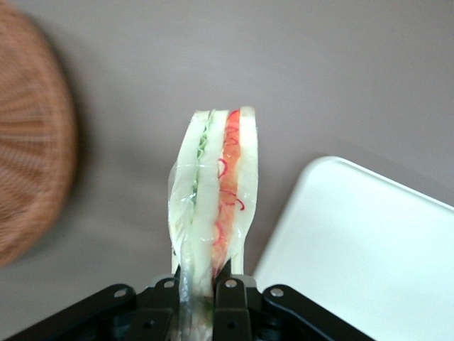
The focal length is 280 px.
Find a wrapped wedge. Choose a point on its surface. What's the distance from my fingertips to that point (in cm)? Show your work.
Where the fingertips would meet: at (208, 262), depth ~ 16.3 cm
Wrapped wedge: at (213, 192), depth ~ 14.3 cm
Forward = object depth - fingertip depth = 14.3 - 16.3 = -2.0 cm
Right of the fingertips ~ 0.4 cm
Down from the fingertips ~ -4.3 cm
Distance = sqrt(forward**2 + right**2 + down**2) = sqrt((-2.0)**2 + 0.4**2 + (-4.3)**2) = 4.8 cm
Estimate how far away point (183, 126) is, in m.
0.298
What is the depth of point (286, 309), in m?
0.099
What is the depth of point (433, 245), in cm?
32.3
